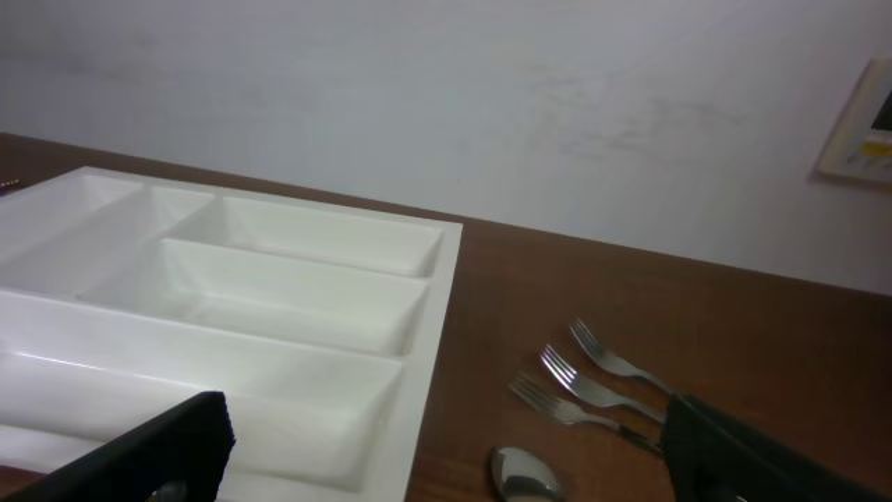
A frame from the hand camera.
The side-to-side move that centers the gripper on the thin metal utensil at (555, 406) is 0.084 meters right.
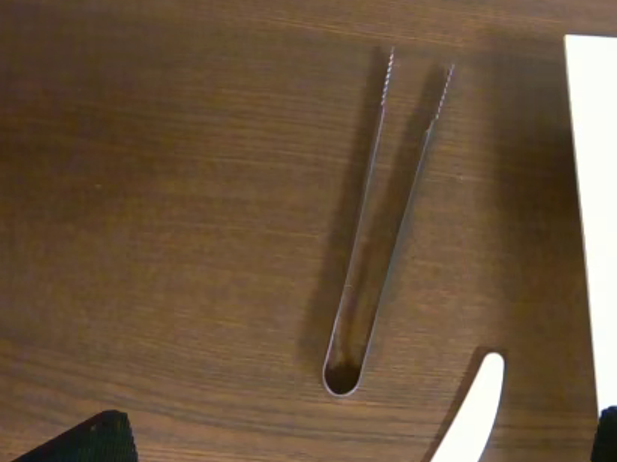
The side-to-side move that centers the gripper on the thin metal utensil at (344, 362) is 0.013 meters left.
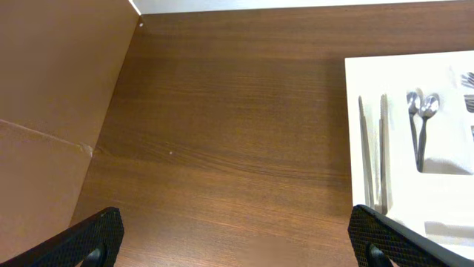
The side-to-side move that centers the gripper on the thin metal utensil at (364, 136) is 0.239 meters right.
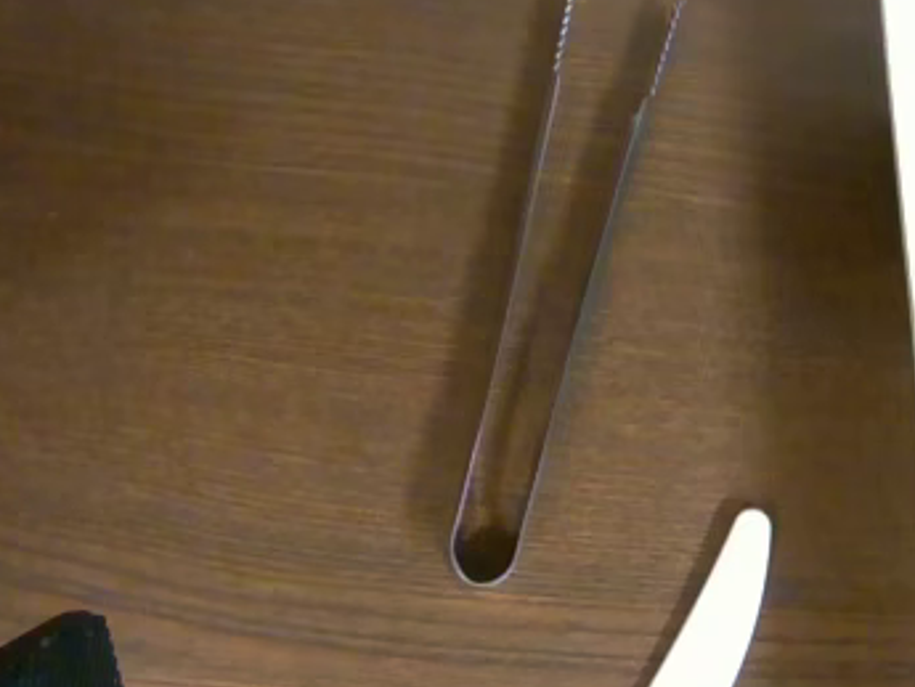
The side-to-side move that centers the gripper on the thin metal utensil is 0.015 meters left.
